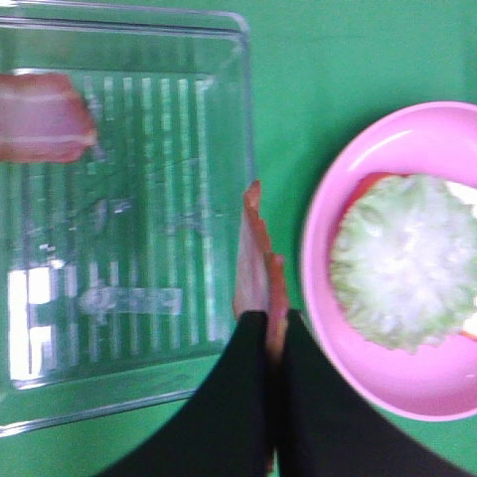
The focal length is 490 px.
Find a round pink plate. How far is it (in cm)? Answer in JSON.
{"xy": [464, 143], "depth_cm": 35.3}
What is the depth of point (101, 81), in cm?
28.5
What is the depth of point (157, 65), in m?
0.286
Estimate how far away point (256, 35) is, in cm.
31.9
